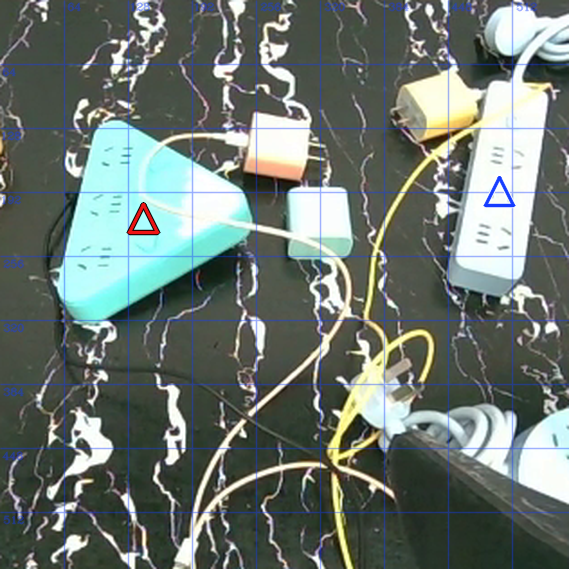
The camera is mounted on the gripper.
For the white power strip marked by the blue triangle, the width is two inches.
